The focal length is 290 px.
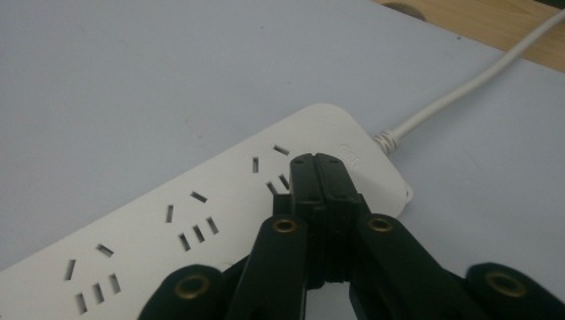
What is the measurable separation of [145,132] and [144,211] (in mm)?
69

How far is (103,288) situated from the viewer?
0.360 ft

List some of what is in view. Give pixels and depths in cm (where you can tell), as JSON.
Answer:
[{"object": "strip", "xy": [165, 226], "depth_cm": 12.0}, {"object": "cable", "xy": [460, 91]}]

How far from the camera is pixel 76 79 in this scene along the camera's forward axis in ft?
0.630

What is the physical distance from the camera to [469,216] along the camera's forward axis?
152 mm

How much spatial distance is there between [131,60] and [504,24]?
0.927 ft

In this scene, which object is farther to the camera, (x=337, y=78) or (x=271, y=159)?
(x=337, y=78)

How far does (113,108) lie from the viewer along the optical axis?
18.2 centimetres

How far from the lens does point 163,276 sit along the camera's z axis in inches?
4.40

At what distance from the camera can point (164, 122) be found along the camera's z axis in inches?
7.00

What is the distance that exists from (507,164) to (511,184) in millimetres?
12

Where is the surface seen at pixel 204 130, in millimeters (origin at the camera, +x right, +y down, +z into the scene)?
(-47, -18, 175)

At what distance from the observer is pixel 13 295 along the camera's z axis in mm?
109

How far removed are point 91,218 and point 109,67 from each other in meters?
0.105

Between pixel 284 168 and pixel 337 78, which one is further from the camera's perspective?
pixel 337 78

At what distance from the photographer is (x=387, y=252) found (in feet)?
0.200

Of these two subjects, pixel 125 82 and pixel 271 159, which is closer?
pixel 271 159

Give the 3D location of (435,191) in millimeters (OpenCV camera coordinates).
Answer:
(84, 17, 158)
